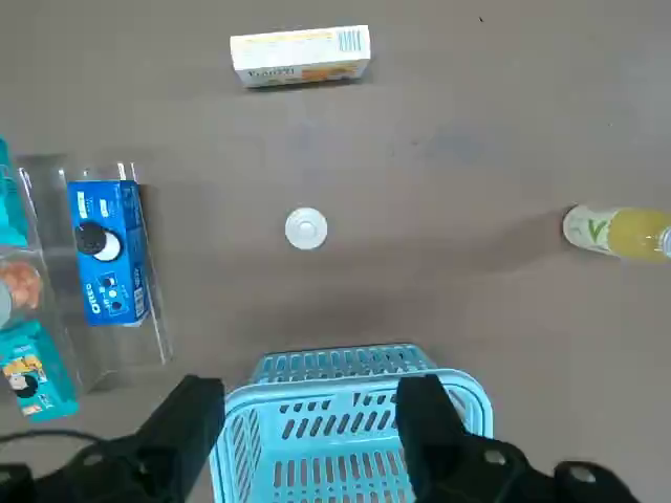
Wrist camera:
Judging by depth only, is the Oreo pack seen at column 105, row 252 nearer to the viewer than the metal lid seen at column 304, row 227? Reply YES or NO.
YES

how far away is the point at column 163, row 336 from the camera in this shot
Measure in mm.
594 millimeters from the camera.

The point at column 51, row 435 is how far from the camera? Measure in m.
Its depth is about 0.606 meters.

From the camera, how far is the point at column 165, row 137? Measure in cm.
Approximately 54.6 centimeters.

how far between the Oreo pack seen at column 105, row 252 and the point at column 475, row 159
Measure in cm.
Estimated: 50.7 centimeters.

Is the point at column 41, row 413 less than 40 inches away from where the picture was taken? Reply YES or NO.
YES

